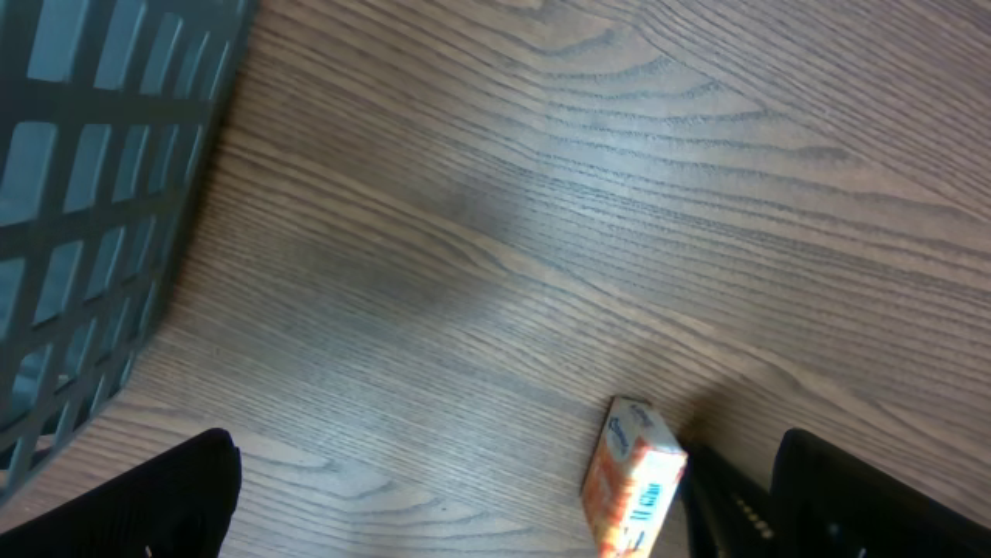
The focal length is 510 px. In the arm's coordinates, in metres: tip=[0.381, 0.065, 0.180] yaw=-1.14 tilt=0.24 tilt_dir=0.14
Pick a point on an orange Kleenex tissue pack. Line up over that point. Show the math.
Orange Kleenex tissue pack: pixel (638, 459)
Going straight down, the gripper lands at: (472, 266)
Gap right in the image: about 0.083 m
Gap up in the image: about -0.090 m
Image right, in the arm's axes = (cos(yaw), sin(yaw)) = (cos(-1.14), sin(-1.14)) = (0.418, -0.909)
Image up, in the arm's axes = (-sin(yaw), cos(yaw)) = (0.909, 0.418)
Move = gap right * image right + gap up * image up = 0.083 * (0.418, -0.909) + (-0.090) * (0.909, 0.418) = (-0.047, -0.113) m
Target = tip + move = (0.381, 0.065) + (-0.047, -0.113) = (0.334, -0.048) m
Distance to move = sqrt((-0.047)^2 + (-0.113)^2) = 0.122 m
Lined up before the move (within 0.02 m)? 0.122 >= 0.02, so no
